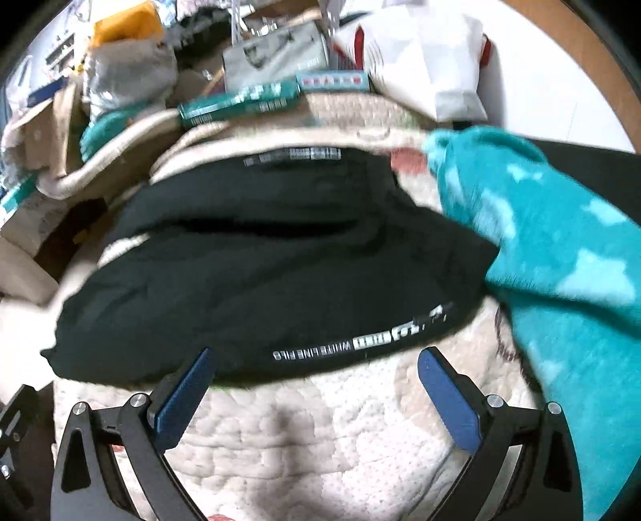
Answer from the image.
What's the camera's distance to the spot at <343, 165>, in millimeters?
336mm.
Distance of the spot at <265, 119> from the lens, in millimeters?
568mm.
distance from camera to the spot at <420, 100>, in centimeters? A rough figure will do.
46cm.
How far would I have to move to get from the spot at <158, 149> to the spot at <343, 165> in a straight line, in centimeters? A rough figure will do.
56cm.
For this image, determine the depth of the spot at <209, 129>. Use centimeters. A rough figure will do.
54cm.
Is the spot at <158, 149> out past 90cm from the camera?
No.
